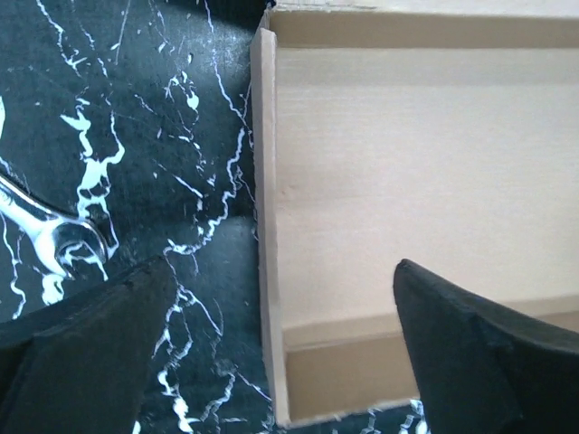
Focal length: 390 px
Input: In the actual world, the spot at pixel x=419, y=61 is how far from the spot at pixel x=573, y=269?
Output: about 18.7 centimetres
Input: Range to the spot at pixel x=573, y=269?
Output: about 27.2 centimetres
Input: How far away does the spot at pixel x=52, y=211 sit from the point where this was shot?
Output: about 19.9 centimetres
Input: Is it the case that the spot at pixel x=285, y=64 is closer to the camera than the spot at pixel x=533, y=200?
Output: yes
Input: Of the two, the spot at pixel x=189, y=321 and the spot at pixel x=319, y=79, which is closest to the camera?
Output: the spot at pixel x=319, y=79
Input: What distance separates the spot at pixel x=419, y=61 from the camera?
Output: about 21.1 centimetres
